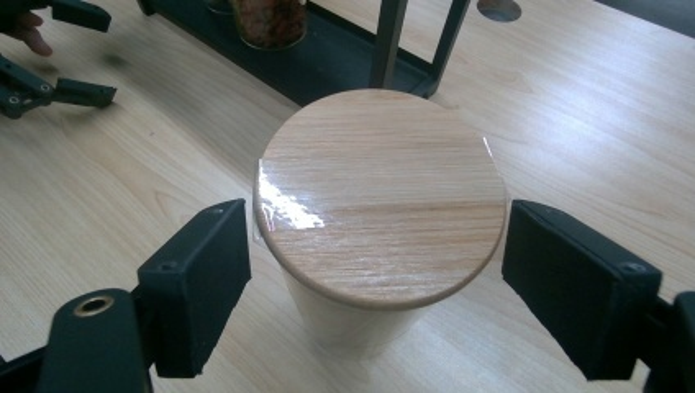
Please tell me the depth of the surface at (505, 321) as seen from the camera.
Approx. 25 centimetres.

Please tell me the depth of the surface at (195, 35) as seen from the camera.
Approx. 39 centimetres.

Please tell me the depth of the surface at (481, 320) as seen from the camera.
Approx. 25 centimetres.

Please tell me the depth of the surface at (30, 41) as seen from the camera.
Approx. 32 centimetres.

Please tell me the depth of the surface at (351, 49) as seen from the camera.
Approx. 37 centimetres.

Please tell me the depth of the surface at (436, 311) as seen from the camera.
Approx. 25 centimetres.

